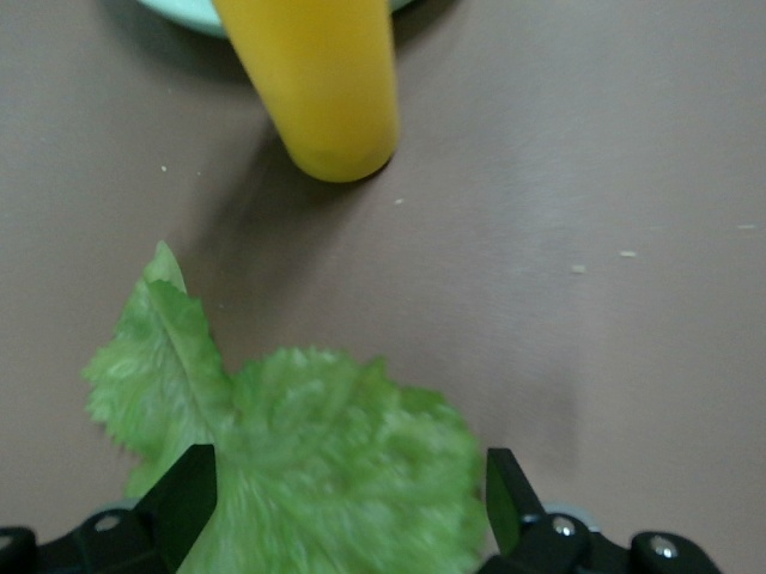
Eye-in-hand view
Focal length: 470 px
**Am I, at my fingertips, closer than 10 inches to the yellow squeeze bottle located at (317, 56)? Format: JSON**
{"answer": true}

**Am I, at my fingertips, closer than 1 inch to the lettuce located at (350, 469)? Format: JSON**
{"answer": true}

